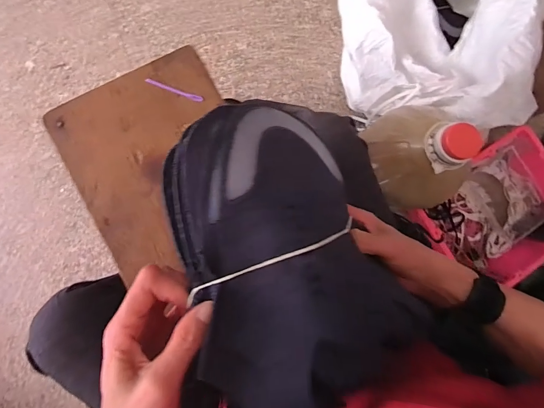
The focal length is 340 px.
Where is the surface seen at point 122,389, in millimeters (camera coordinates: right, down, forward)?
(-98, 120, 236)

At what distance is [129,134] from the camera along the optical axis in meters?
0.47

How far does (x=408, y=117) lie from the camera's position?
599 millimetres

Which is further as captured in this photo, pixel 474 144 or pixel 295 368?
pixel 474 144

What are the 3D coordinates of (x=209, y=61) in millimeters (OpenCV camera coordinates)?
(-169, -391, 894)

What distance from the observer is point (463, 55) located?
72.4cm

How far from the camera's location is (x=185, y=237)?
26.5 cm

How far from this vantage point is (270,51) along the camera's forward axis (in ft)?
2.97

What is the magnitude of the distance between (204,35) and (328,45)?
343 mm

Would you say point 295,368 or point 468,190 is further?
point 468,190

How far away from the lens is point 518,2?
597mm

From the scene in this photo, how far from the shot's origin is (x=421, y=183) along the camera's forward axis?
62.2 centimetres

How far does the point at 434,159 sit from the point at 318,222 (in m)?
0.35

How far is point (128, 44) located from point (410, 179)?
31.07 inches

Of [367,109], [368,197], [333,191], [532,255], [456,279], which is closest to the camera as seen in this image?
[333,191]

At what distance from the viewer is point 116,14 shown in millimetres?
884

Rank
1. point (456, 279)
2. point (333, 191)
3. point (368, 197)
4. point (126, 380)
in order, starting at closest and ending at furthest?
point (126, 380) → point (333, 191) → point (456, 279) → point (368, 197)

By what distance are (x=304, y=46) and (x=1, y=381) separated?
110.9 centimetres

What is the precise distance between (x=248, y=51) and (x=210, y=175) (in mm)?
758

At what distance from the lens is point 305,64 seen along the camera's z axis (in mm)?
911

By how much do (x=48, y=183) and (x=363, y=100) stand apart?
804 mm

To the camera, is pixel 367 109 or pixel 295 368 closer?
pixel 295 368

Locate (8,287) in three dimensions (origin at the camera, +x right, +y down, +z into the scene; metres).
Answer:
(-0.632, 0.196, 0.849)
